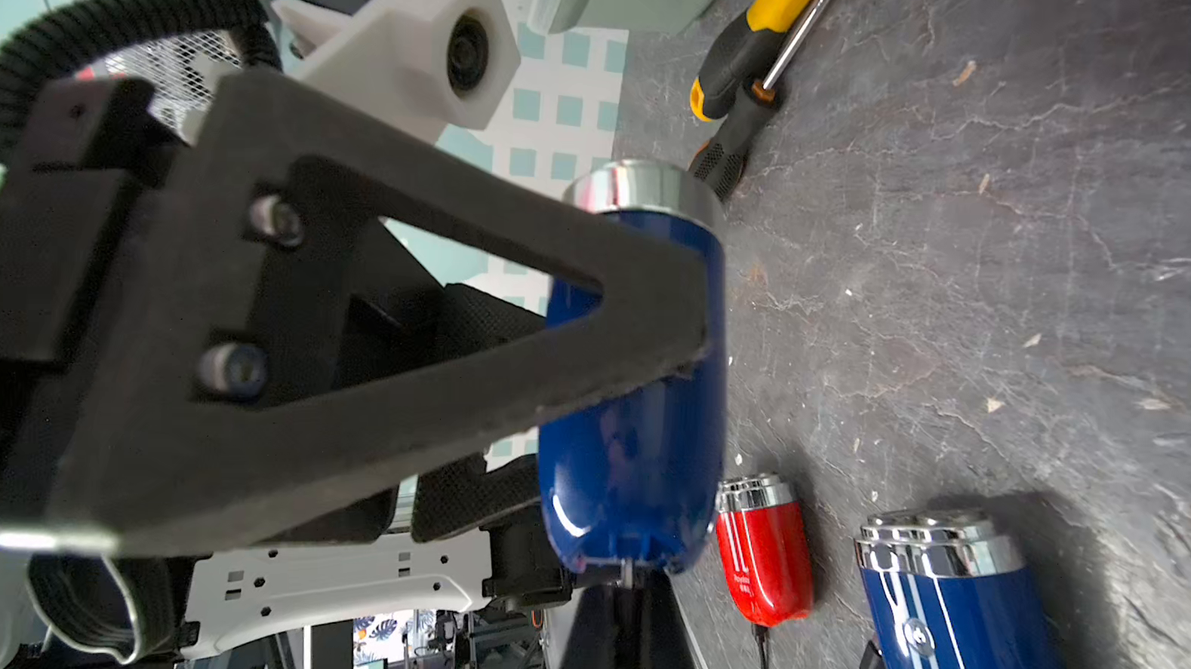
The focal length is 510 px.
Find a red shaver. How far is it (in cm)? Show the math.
Pixel: (759, 510)
Edges: (722, 558), (805, 542)
Size in the image = sqrt((805 - 722)^2 + (558 - 542)^2) = 85 px
True size ≈ 4.5 cm
Distance from the camera = focal length * true size / size in the image = 510 * 4.5 / 85 = 27.0 cm
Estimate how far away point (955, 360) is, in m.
0.19
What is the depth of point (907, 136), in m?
0.21
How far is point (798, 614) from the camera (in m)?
0.26
